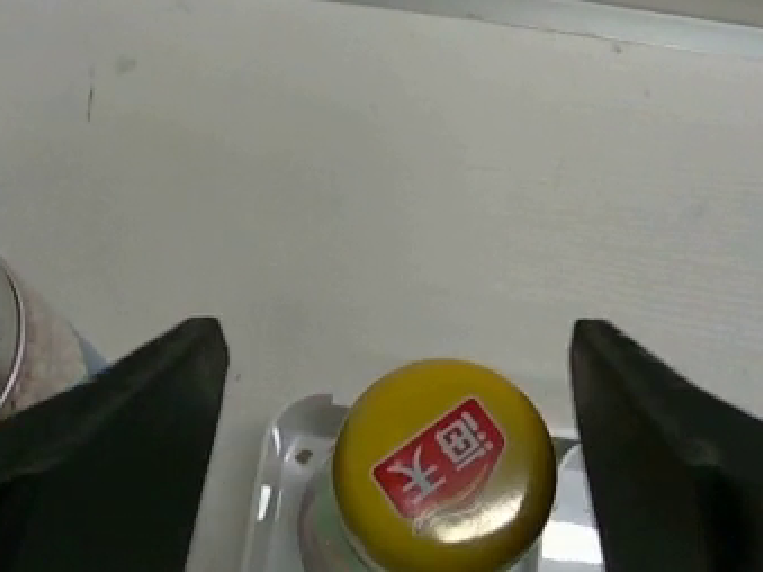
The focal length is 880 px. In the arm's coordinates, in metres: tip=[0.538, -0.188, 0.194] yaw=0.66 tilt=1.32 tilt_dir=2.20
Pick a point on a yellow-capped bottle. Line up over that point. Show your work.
Yellow-capped bottle: pixel (431, 498)
Going straight down, the gripper lands at: (355, 500)
Gap right in the image ~ 0.004 m
Gap up in the image ~ -0.029 m
Image right, in the arm's axes = (cos(yaw), sin(yaw)) = (cos(0.66), sin(0.66)) = (0.790, 0.613)
Image up, in the arm's axes = (-sin(yaw), cos(yaw)) = (-0.613, 0.790)
Move = gap right * image right + gap up * image up = 0.004 * (0.790, 0.613) + (-0.029) * (-0.613, 0.790) = (0.021, -0.020) m
Target = tip + move = (0.538, -0.188) + (0.021, -0.020) = (0.559, -0.208) m
Length of the move = sqrt(0.021**2 + (-0.020)**2) = 0.029 m
Lined up to begin with (within 0.02 m)? 0.029 >= 0.02, so no
